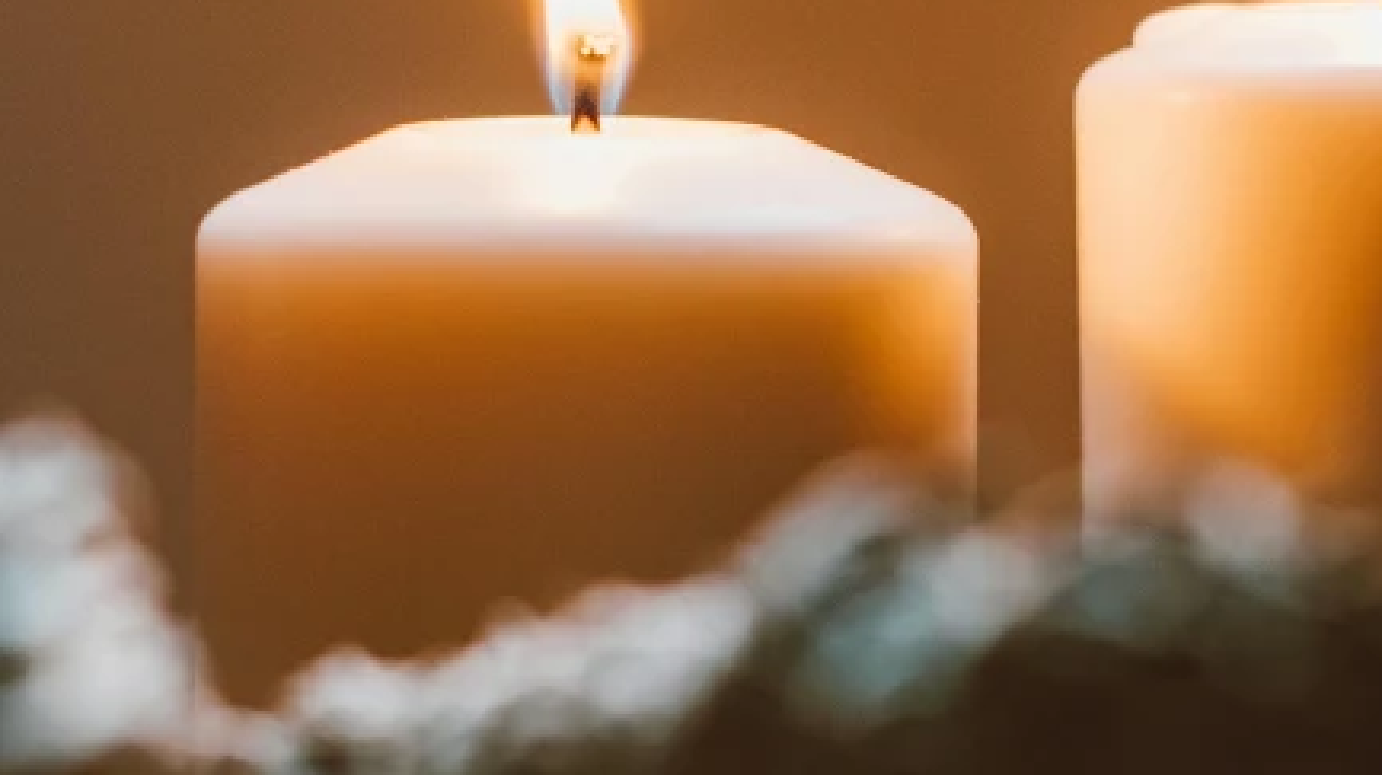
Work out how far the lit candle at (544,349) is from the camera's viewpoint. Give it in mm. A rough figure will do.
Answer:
400 mm
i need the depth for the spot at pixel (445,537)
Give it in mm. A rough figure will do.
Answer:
401 mm
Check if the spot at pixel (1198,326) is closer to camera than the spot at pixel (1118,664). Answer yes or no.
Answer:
no
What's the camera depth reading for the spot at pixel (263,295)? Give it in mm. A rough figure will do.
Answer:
409 mm
